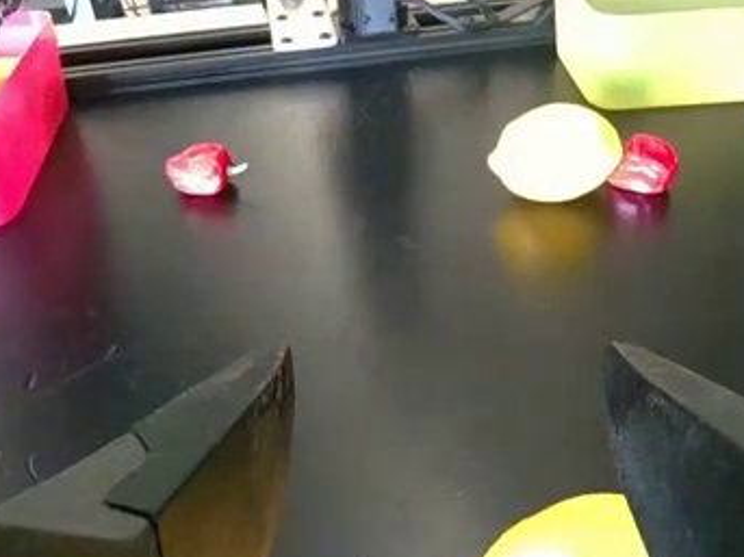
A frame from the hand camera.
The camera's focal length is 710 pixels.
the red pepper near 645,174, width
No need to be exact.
3 centimetres
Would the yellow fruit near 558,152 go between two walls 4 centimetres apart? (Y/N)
N
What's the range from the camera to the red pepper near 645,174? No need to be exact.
38 centimetres
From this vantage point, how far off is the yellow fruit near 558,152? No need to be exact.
37 centimetres
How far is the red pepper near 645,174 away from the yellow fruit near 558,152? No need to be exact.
5 centimetres
